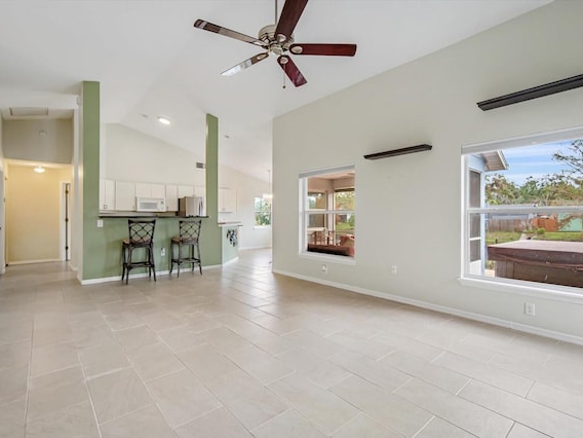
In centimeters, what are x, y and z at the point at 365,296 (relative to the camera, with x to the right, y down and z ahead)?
(105, 109, 431)

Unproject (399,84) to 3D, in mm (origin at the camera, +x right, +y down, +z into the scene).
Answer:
(1402, -1728, 3950)

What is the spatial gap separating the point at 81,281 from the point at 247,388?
4.58 m

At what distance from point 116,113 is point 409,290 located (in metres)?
7.28

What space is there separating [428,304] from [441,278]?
0.38m

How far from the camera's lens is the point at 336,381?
6.94 ft

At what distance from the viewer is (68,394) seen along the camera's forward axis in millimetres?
2018

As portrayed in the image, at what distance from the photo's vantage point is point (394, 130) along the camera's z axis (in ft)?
13.2

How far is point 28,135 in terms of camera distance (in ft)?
22.2

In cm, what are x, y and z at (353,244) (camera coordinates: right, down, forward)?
(100, 40, 491)

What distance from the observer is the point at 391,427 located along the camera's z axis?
1.66 meters

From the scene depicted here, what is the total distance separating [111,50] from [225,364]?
14.6ft

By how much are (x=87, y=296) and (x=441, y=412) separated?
15.1 ft

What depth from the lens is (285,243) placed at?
5.88m

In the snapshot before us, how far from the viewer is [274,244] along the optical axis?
6130mm

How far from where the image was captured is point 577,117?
8.67 ft

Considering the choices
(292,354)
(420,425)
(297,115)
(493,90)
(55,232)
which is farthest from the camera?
(55,232)

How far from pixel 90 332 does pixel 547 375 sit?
389 cm

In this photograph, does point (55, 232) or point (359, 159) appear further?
point (55, 232)

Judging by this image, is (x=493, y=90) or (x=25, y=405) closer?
(x=25, y=405)

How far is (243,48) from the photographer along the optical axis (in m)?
4.35

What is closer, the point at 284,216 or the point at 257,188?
the point at 284,216

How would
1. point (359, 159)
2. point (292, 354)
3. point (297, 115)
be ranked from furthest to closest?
point (297, 115) > point (359, 159) > point (292, 354)
